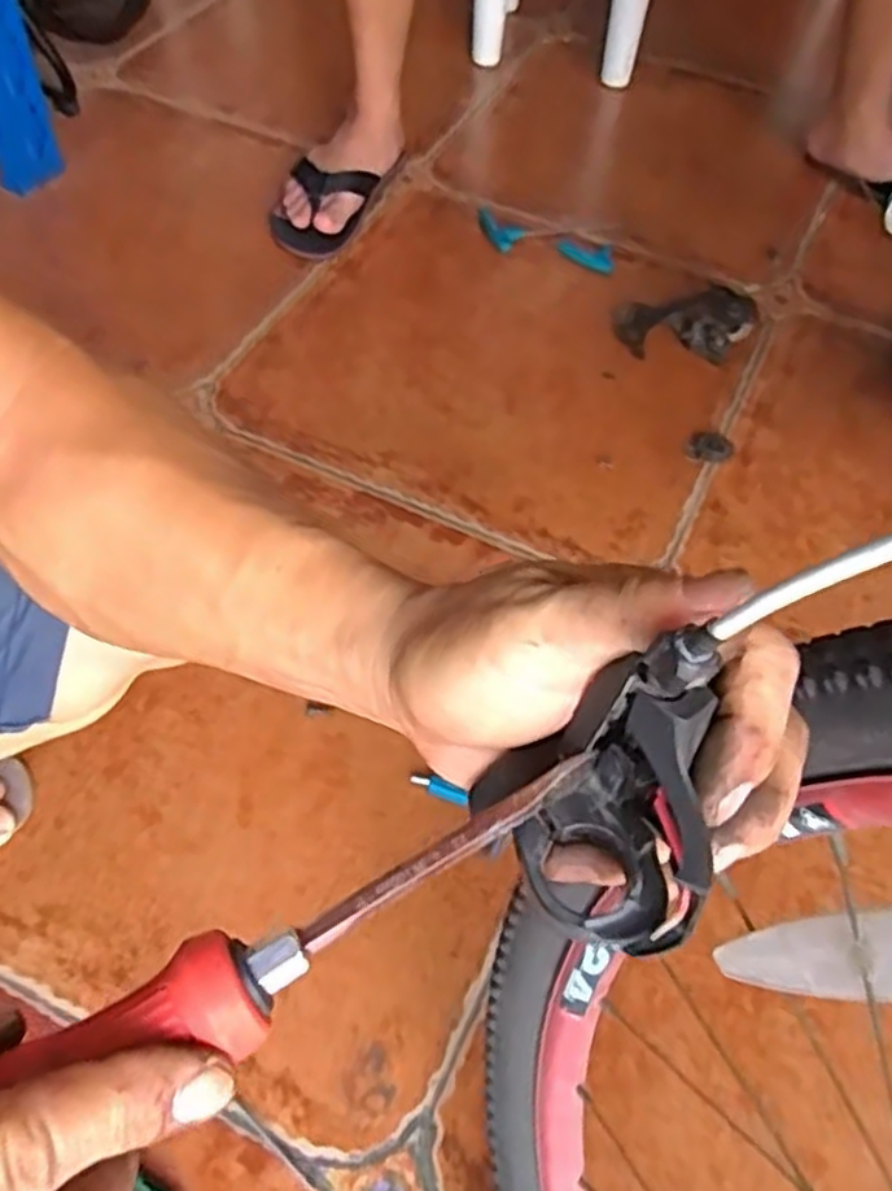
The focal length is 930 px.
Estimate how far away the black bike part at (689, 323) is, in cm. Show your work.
Endpoints: (617, 340), (758, 309)
Actual size ~ 15.6 cm
Apparent size = sqrt((758 - 617)**2 + (340 - 309)**2) = 144 px
Distance = focal length * actual size / apparent size = 930 * 15.6 / 144 = 100.8 cm
